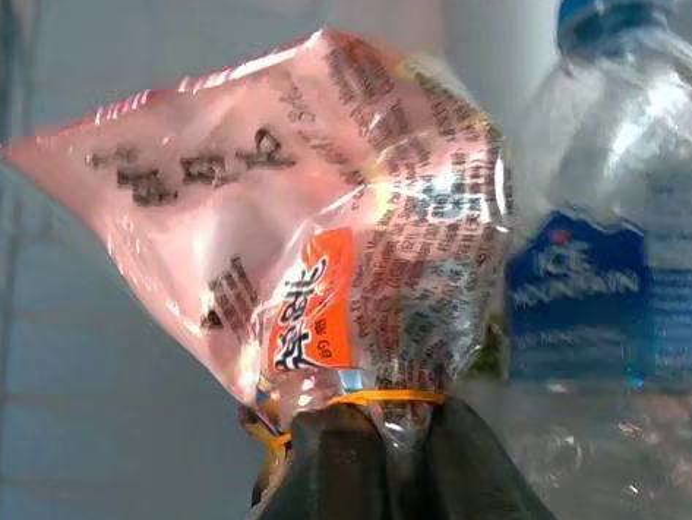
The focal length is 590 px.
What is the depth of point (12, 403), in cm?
21.9
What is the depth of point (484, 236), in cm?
9.4
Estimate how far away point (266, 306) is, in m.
0.104
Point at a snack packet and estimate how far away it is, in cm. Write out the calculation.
Position in the image: (302, 208)
Edges: (137, 294), (508, 167)
Span in pixels = √((508 - 137)² + (294 - 167)²) = 392 px
Actual span ≈ 7.0 cm
Depth = focal length · actual span / span in pixels = 590 · 7.0 / 392 = 10.5 cm
